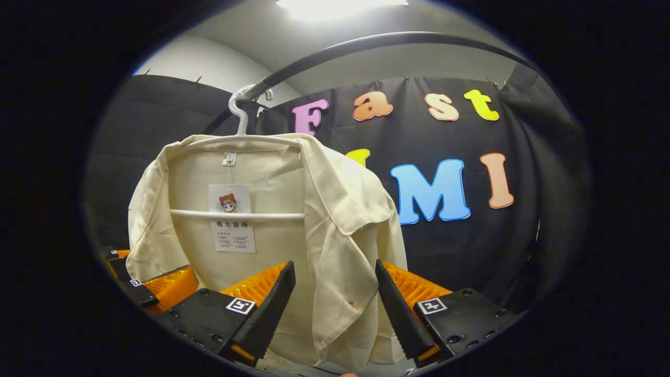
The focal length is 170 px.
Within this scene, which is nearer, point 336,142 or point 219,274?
point 219,274

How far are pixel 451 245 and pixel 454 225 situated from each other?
101mm

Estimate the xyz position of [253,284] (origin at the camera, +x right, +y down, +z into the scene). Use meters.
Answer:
(-0.060, 0.075, 0.093)

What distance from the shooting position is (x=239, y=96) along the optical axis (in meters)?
0.16

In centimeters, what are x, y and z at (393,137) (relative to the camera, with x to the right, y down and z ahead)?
(27.9, -30.2, 74.3)

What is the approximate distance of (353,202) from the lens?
15.8 cm

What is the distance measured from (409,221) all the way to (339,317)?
630 mm

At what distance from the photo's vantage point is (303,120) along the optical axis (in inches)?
38.27

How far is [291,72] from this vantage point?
0.447ft

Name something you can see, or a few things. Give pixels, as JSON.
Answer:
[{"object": "white hanger", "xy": [238, 214]}, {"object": "black rail", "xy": [366, 44]}]

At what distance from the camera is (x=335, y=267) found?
13.4 centimetres

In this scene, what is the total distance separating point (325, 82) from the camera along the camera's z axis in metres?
1.87

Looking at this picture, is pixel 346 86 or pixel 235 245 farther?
pixel 346 86

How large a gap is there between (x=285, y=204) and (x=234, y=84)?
7.335ft

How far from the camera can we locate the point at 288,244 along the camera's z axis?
185 mm

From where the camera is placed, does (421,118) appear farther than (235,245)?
Yes

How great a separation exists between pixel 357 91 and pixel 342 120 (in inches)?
10.92

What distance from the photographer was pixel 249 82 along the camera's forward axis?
1451 millimetres
